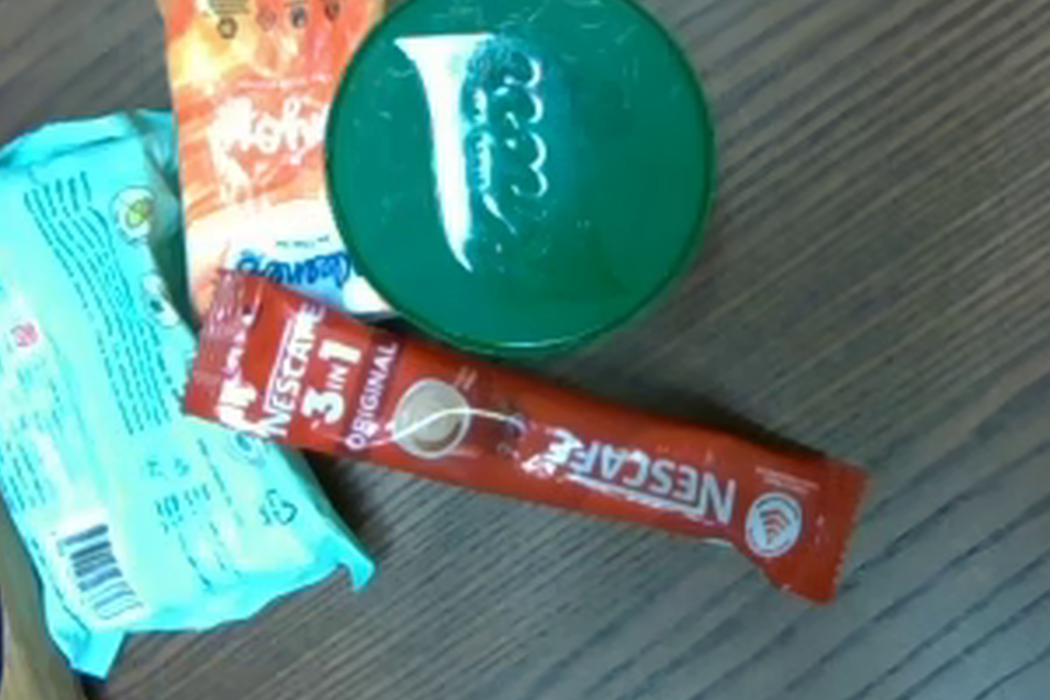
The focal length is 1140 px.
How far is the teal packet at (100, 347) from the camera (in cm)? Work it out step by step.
Physical span ~ 12.3 cm
Edge pixels: (12, 144), (221, 621)
Span in pixels = sqrt((221 - 12)**2 + (621 - 144)**2) = 521 px
Distance = focal length * physical span / span in pixels = 1140 * 12.3 / 521 = 26.9 cm
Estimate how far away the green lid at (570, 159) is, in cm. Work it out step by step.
Physical span ~ 6.4 cm
Edge pixels: (327, 159), (712, 159)
Span in pixels = 712 - 327 = 385 px
Distance = focal length * physical span / span in pixels = 1140 * 6.4 / 385 = 19.0 cm
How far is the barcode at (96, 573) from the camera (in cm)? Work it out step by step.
Physical span ~ 2.2 cm
Edge pixels: (80, 533), (114, 617)
Span in pixels = sqrt((114 - 80)**2 + (617 - 533)**2) = 91 px
Distance = focal length * physical span / span in pixels = 1140 * 2.2 / 91 = 27.6 cm
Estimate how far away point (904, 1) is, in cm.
26.6
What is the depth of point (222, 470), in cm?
25.8
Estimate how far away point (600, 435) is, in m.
0.254
